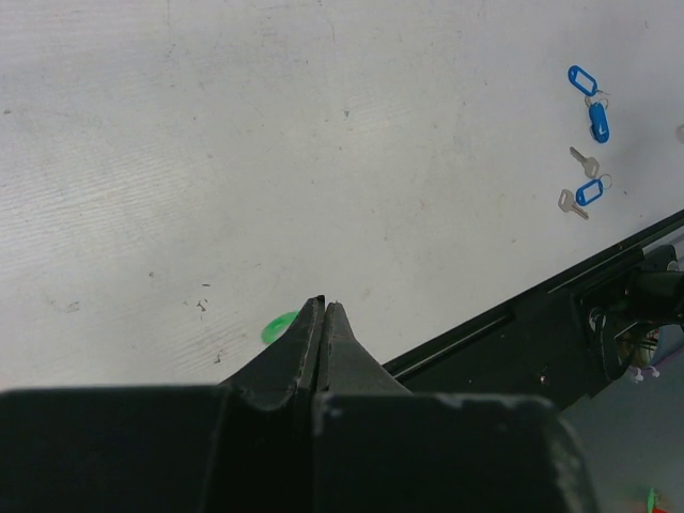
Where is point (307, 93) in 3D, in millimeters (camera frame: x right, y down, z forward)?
(-27, -139, 346)

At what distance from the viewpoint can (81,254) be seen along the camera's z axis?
0.282 metres

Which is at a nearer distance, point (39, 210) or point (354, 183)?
point (39, 210)

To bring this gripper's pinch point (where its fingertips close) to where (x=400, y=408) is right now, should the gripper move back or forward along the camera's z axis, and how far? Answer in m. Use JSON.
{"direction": "back", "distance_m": 0.117}

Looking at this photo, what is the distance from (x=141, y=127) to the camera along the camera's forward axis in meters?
0.296

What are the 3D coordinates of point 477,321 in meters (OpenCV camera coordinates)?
(0.140, 0.061, 0.427)

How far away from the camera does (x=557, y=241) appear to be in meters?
0.471

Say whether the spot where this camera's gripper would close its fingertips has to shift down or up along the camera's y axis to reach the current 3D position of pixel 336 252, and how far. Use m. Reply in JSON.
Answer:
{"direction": "up", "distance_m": 0.024}

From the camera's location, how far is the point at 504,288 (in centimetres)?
44.0

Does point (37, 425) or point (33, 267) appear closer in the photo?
point (37, 425)

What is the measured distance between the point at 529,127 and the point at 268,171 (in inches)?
11.61

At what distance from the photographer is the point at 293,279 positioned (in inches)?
13.53

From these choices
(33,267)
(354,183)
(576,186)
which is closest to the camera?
(33,267)

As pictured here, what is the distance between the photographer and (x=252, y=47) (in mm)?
328

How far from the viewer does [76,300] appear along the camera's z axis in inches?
11.06

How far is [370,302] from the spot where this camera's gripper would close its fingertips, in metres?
0.227

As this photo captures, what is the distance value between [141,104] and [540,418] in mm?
330

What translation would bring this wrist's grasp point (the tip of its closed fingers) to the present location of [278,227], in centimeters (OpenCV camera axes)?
(-4.4, -4.5, 18.8)

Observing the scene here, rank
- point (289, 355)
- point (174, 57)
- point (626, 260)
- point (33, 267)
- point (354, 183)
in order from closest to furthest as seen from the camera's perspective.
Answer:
1. point (289, 355)
2. point (33, 267)
3. point (174, 57)
4. point (354, 183)
5. point (626, 260)

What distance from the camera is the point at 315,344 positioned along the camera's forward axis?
102mm

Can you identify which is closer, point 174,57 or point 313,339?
point 313,339

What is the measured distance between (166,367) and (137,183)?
134mm

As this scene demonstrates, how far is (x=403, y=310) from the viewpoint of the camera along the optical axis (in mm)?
388

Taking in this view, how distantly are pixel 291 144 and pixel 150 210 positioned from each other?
0.120m

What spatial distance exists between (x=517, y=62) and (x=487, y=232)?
0.186 metres

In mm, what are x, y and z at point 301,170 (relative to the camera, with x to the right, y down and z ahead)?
(-31, -75, 345)

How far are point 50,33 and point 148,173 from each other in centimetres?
10.5
